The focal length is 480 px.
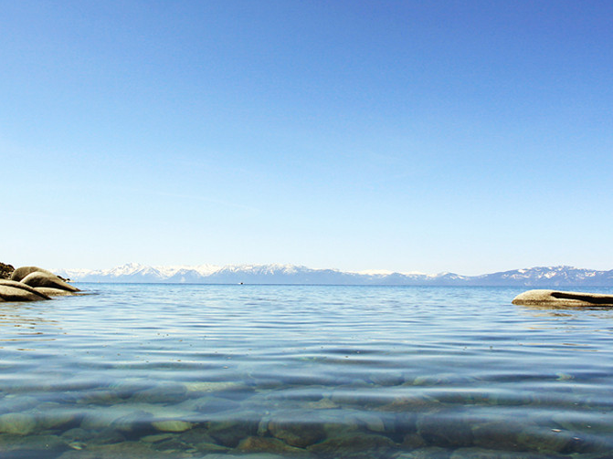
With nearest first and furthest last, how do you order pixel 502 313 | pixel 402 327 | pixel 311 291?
pixel 402 327 < pixel 502 313 < pixel 311 291

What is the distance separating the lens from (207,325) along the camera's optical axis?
14.9 m

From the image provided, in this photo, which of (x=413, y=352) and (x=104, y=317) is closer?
(x=413, y=352)

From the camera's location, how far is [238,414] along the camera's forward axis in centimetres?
502

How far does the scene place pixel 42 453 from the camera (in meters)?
3.78

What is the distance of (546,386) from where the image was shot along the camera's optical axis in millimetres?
6753

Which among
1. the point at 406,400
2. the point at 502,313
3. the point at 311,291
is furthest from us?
the point at 311,291

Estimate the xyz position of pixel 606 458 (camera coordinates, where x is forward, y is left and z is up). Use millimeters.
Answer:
(4243, -2381, -1834)

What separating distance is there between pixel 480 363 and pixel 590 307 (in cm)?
1941

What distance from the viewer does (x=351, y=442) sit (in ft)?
14.2

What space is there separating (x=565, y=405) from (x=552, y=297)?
23.3m

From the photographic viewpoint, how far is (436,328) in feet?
48.4

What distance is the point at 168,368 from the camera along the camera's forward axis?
7327 millimetres

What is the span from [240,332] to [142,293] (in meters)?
49.1

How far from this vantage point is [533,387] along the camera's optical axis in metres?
6.67

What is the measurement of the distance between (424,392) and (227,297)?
123 feet

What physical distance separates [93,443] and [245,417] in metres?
1.48

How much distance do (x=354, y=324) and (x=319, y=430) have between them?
11278 mm

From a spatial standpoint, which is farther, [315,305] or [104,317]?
[315,305]

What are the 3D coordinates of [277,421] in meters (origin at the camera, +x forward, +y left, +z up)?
(4.83, 0.30, -1.88)

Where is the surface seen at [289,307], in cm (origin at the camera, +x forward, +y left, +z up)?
(2589, 100, -415)

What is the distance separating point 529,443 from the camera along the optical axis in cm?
448

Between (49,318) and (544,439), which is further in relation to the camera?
(49,318)
